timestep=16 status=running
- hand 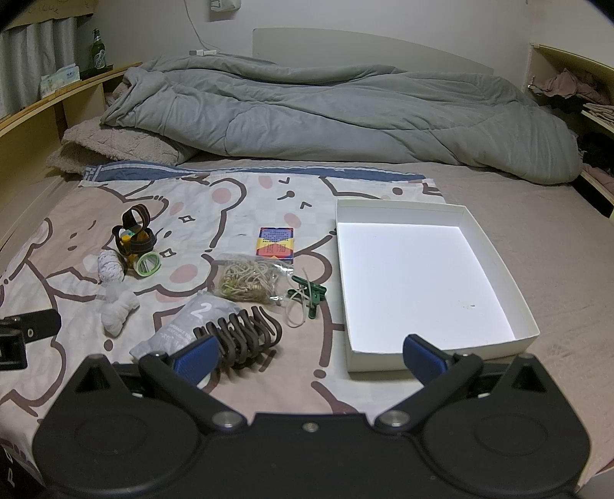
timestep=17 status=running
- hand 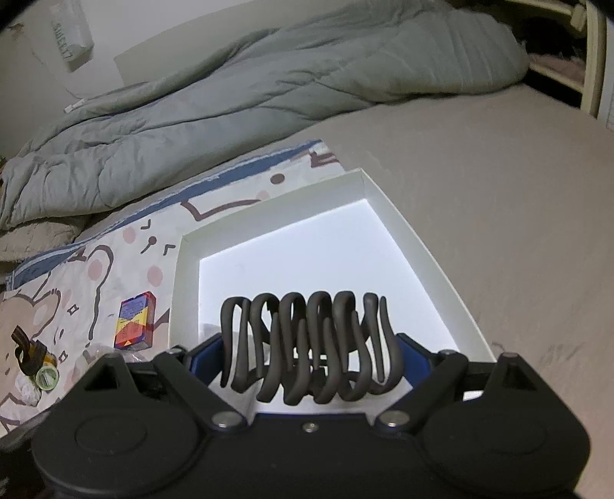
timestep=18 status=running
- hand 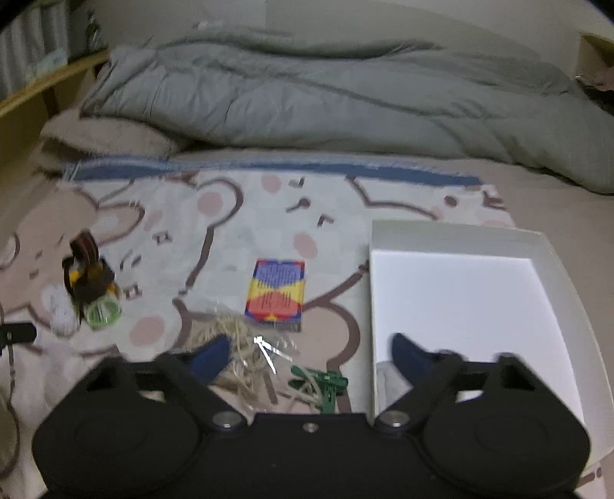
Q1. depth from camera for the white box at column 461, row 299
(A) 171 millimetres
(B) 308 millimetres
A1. (B) 308 millimetres

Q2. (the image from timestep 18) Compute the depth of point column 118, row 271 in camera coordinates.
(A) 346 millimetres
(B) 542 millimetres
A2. (A) 346 millimetres

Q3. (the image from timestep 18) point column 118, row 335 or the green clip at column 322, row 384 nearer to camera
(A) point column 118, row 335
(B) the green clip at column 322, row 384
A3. (B) the green clip at column 322, row 384

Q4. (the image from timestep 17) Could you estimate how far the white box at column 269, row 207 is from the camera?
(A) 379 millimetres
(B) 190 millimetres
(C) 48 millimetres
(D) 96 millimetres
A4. (A) 379 millimetres

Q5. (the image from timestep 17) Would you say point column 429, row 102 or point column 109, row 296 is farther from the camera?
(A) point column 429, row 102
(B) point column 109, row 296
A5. (A) point column 429, row 102

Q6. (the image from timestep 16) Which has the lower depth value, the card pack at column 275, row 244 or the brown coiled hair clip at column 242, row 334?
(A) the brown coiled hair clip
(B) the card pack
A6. (A) the brown coiled hair clip

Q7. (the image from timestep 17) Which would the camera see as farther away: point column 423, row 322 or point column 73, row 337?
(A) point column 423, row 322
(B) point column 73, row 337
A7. (B) point column 73, row 337

